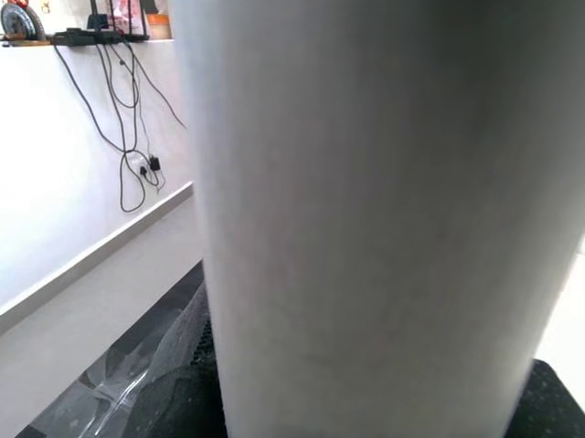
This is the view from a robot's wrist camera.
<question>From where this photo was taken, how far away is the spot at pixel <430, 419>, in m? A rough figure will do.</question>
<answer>Approximately 0.06 meters.</answer>
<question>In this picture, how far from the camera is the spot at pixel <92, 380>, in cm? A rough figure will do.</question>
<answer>Maybe 19 centimeters.</answer>
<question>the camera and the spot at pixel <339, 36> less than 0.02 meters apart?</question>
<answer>Nope</answer>
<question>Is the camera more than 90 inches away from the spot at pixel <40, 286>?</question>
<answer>Nope</answer>
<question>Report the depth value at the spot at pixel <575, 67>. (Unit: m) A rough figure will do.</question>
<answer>It's roughly 0.04 meters from the lens.</answer>
